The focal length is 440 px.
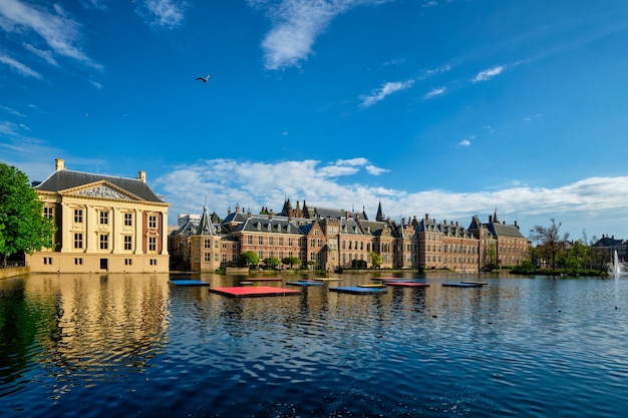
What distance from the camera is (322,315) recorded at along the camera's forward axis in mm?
28719

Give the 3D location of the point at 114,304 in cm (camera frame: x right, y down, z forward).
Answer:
(-1432, 685, 3186)

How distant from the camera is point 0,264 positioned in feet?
220

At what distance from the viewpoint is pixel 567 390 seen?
13.9 meters

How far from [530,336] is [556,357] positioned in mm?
4590

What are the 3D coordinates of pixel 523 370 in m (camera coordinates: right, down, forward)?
(7.56, 5.83, 16.00)

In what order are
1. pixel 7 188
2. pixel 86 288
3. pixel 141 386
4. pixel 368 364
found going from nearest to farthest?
1. pixel 141 386
2. pixel 368 364
3. pixel 86 288
4. pixel 7 188

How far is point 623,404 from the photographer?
1277 centimetres

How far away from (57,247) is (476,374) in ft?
248

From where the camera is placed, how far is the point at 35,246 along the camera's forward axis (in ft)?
203

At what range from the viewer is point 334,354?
703 inches

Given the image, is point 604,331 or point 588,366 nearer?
point 588,366

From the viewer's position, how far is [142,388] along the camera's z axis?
1336 cm

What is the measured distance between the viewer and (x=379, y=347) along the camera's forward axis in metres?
19.3

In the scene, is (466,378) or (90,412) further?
(466,378)

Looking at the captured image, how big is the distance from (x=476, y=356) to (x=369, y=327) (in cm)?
728

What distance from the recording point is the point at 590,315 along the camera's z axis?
3125 centimetres

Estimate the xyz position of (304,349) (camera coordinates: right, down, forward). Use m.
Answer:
(-0.40, 5.90, 18.61)

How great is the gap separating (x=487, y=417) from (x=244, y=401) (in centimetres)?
652

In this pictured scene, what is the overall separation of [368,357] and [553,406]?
6811 millimetres

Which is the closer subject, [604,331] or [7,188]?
[604,331]

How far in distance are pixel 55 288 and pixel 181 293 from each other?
12.7 meters

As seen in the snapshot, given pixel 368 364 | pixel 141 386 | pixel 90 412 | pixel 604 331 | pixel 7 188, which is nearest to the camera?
pixel 90 412
